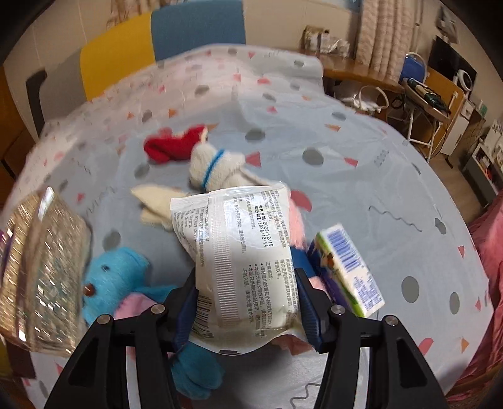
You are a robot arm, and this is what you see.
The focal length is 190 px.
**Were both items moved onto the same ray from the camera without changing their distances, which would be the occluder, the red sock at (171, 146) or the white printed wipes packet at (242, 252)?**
the white printed wipes packet

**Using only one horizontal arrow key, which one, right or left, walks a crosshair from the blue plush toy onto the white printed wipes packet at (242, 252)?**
right

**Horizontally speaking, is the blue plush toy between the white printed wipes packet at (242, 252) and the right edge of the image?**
no

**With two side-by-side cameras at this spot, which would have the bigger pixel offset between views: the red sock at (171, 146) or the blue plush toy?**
the blue plush toy

